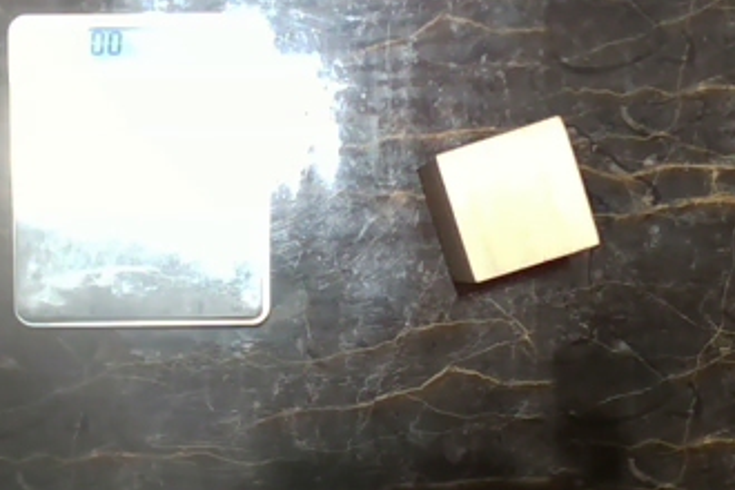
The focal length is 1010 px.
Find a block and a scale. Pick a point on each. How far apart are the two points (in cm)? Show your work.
Block: at (504, 188), depth ≈ 37.2 cm
Scale: at (157, 96), depth ≈ 41.2 cm
Difference across the image ≈ 13.9 cm
Depth difference = 41.2 - 37.2 = 4.0 cm
Total distance = √(difference across the image² + depth difference²) = √(13.9² + 4.0²) = 14.5 cm
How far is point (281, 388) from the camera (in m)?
0.424
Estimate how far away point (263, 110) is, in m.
0.417
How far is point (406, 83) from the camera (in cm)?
42.1
